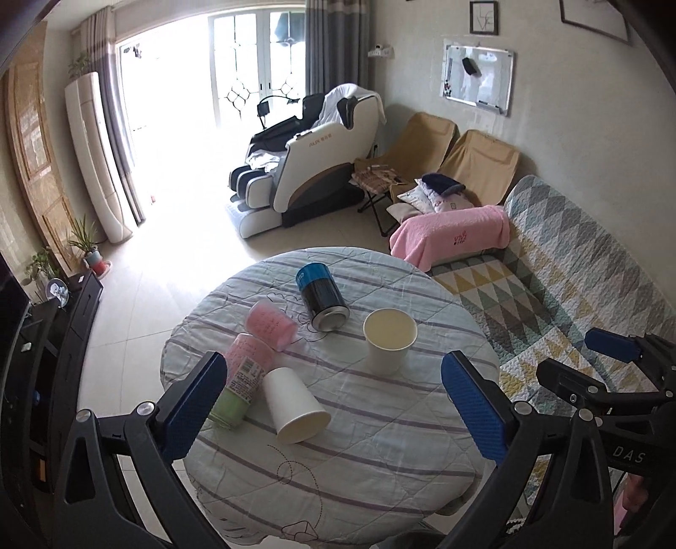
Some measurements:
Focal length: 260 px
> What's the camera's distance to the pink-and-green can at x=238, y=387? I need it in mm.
301
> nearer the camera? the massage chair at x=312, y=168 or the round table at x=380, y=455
round table
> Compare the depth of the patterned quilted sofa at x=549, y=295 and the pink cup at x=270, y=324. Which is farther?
patterned quilted sofa
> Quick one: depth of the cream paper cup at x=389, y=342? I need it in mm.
331
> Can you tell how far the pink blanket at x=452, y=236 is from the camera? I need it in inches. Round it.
39
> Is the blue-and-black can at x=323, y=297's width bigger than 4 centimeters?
Yes.
